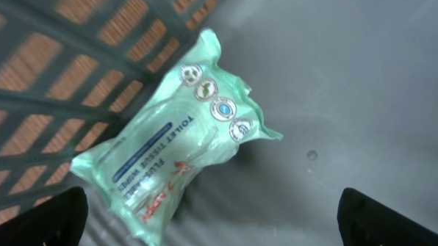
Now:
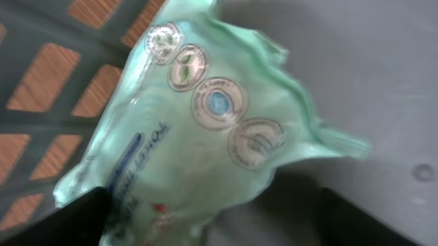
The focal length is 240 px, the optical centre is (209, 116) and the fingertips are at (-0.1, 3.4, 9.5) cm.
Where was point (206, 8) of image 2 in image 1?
[211, 58]
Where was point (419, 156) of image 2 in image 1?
[309, 146]
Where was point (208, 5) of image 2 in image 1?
[212, 56]
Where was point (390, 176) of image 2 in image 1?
[293, 155]
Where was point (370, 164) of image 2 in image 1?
[284, 148]
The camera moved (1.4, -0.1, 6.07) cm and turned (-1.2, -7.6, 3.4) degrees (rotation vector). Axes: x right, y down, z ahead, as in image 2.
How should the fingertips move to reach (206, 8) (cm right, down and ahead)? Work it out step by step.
Match in image 1: (211, 58)
Lens distortion: small
With the camera's turn undone = (211, 58) rotated by (1.2, 7.6, -3.4) degrees = (239, 51)
Shift in y = 51 - 8 = 43 px
Pixels from centre = 51 - 116 = -65 px
Depth = (focal length * move down - pixels from centre * move ahead) / shift = (240 * (-0.1) - (-65) * 6.07) / 43 = (-24 - (-394.55)) / 43 = 370.55 / 43 = 8.6 cm
Right of the camera = (x - centre x) * depth / focal length = (206 - 209) * 8.6 / 240 = -0.1 cm
Down from the camera = (y - centre y) * depth / focal length = (8 - 116) * 8.6 / 240 = -3.9 cm
From the fingertips = (right, down, depth) - fingertips = (-0.1, -3.9, 8.6) - (-0.1, 3.4, 9.5) = (0.0, -7.3, -0.9) cm
Between the fingers? no
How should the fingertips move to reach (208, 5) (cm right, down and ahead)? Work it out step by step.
Match in image 1: (212, 56)
Lens distortion: small
With the camera's turn undone = (212, 56) rotated by (1.2, 7.6, -3.4) degrees = (240, 49)
Shift in y = 49 - 5 = 44 px
Pixels from centre = 49 - 116 = -67 px
Depth = (focal length * move down - pixels from centre * move ahead) / shift = (240 * (-0.1) - (-67) * 6.07) / 44 = (-24 - (-406.69)) / 44 = 382.69 / 44 = 8.7 cm
Right of the camera = (x - centre x) * depth / focal length = (208 - 209) * 8.7 / 240 = 0.0 cm
Down from the camera = (y - centre y) * depth / focal length = (5 - 116) * 8.7 / 240 = -4.0 cm
From the fingertips = (right, down, depth) - fingertips = (0.0, -4.0, 8.7) - (-0.1, 3.4, 9.5) = (0.1, -7.4, -0.8) cm
Between the fingers? no
